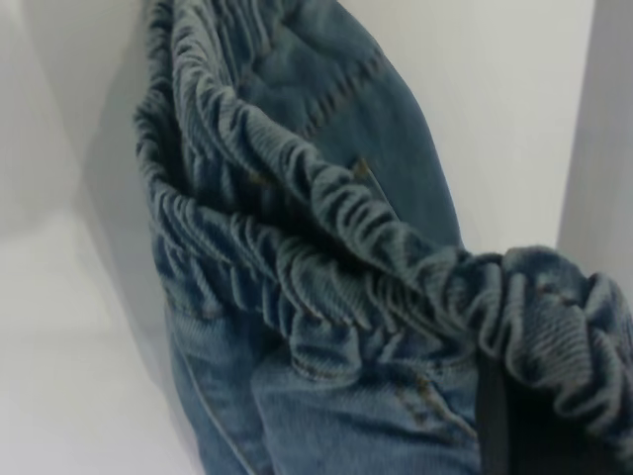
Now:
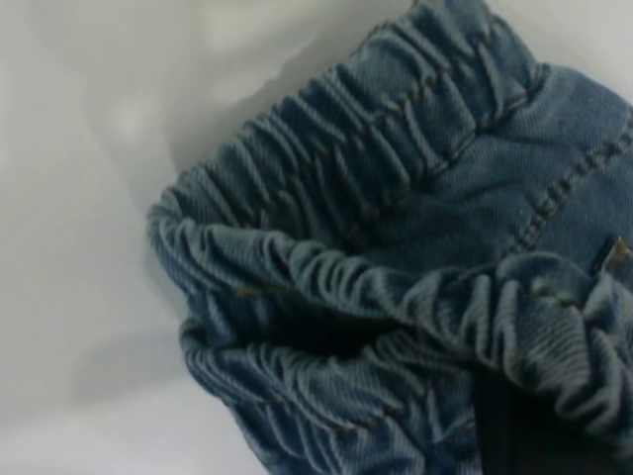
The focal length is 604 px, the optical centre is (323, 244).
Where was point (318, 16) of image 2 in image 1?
out of view
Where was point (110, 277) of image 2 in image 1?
out of view
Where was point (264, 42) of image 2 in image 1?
out of view
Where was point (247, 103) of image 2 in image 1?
out of view
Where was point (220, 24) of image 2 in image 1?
out of view
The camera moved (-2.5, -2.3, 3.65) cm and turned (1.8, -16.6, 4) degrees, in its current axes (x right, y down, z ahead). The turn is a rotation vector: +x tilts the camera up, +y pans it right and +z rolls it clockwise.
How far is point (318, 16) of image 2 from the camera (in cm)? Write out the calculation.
In image 1: out of view, so can't triangulate
Estimated depth: about 17.0 cm
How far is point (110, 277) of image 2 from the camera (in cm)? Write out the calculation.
In image 1: out of view, so can't triangulate
Estimated depth: about 16.4 cm
